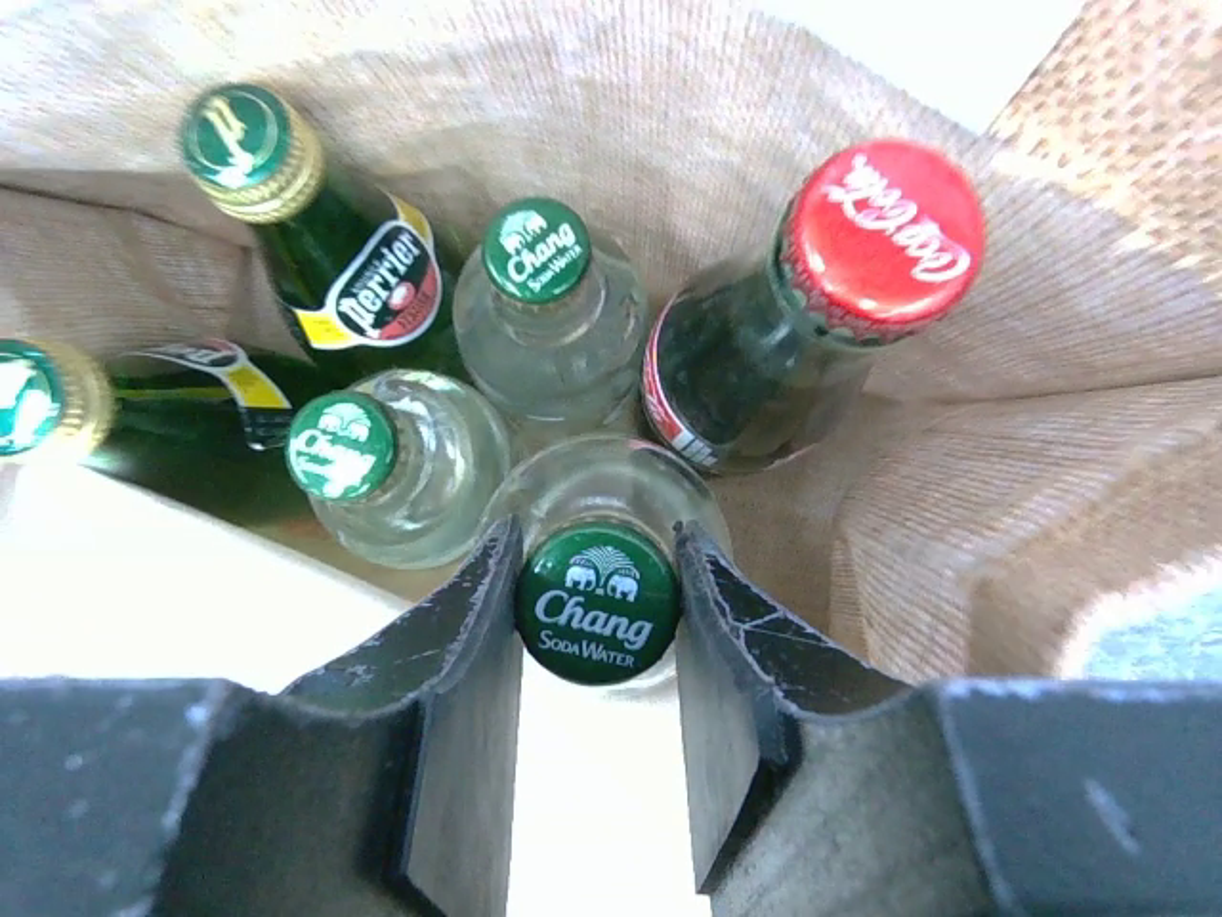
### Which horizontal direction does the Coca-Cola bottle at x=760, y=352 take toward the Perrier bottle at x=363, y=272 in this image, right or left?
left

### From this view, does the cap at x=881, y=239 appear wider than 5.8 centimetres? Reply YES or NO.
NO

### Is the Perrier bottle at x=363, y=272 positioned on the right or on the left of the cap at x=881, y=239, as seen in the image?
left

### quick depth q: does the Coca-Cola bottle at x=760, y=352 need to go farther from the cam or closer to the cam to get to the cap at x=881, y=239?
closer

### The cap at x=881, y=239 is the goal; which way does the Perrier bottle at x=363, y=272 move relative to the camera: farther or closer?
closer

